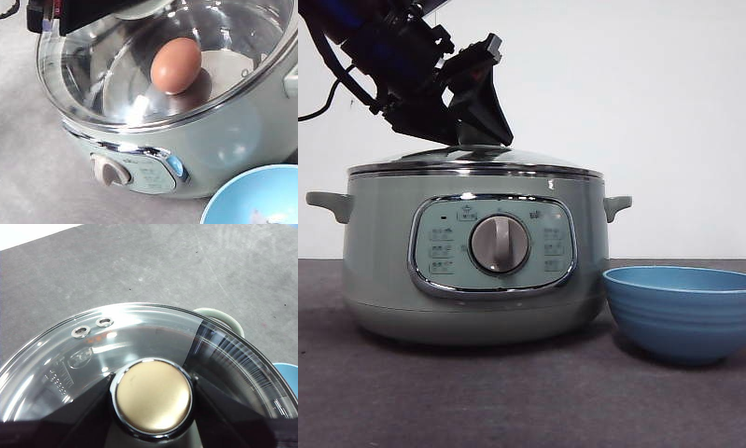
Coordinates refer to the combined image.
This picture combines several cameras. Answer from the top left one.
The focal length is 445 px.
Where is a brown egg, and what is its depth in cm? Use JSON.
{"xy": [176, 63], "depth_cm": 40.4}
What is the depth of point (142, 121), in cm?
32.4
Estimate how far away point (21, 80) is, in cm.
62.8
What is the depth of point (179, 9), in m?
0.464
